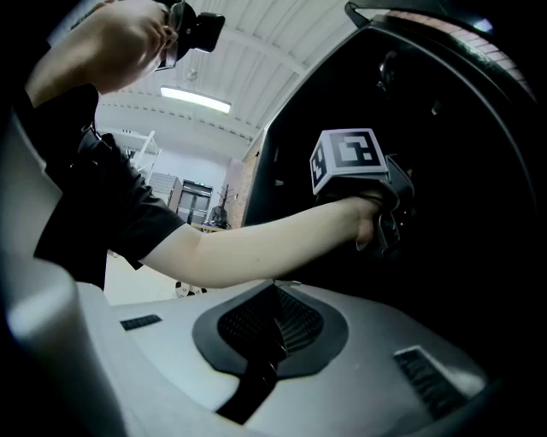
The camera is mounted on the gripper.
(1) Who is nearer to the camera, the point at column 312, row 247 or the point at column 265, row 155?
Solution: point at column 312, row 247
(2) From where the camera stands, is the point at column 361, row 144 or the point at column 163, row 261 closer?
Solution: point at column 361, row 144
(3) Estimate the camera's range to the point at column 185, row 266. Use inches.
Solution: 6.2
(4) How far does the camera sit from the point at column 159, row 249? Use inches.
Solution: 5.9
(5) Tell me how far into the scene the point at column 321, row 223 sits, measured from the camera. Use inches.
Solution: 5.7
